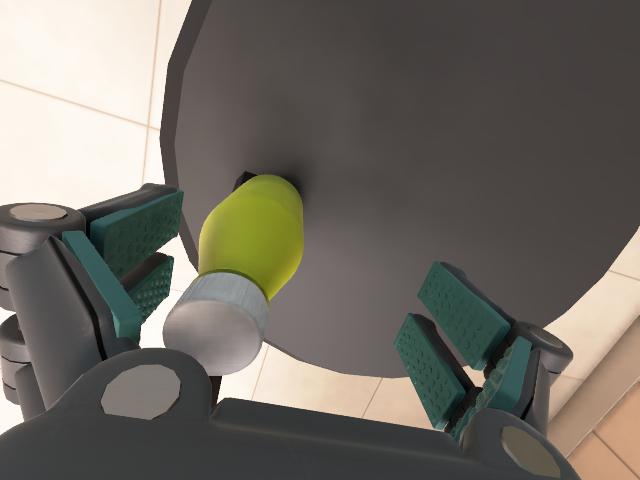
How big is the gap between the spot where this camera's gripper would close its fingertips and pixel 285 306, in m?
0.149

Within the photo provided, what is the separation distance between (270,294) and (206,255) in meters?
0.030

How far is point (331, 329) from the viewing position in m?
0.280

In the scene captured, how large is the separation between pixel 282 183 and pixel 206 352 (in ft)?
0.452

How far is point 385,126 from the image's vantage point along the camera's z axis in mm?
215

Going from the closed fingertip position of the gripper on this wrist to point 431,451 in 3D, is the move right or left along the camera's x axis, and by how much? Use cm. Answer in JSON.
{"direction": "right", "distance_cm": 2.4}

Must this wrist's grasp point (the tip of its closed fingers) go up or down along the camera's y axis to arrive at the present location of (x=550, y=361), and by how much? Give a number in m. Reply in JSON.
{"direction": "down", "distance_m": 0.017}

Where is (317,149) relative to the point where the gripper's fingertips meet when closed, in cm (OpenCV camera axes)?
(0.6, -8.8, 9.0)

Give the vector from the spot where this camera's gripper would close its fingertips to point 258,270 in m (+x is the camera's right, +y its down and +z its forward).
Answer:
(-0.016, -0.005, -0.022)

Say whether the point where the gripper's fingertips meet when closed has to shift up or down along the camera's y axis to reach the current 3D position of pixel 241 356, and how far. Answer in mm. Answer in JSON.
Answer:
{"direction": "down", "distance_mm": 19}

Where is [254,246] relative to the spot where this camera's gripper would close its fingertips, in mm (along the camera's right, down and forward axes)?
(-19, -14, -15)

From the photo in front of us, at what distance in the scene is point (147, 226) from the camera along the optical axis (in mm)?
87

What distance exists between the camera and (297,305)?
0.878 ft

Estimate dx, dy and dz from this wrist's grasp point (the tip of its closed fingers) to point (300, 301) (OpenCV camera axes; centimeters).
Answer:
(-1.1, 4.2, 13.8)

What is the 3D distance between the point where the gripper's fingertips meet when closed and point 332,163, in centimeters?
12.4

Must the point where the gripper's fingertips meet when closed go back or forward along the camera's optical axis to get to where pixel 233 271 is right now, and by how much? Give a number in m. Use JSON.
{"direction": "back", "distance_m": 0.033}

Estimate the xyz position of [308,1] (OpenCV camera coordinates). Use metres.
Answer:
(-0.008, -0.159, 0.184)

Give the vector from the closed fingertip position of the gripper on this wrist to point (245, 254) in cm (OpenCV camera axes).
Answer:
(-2.1, -1.2, -2.0)

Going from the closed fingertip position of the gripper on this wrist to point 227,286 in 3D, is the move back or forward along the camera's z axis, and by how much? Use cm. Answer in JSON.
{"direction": "back", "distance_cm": 4.3}

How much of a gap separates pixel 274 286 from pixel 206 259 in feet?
0.096
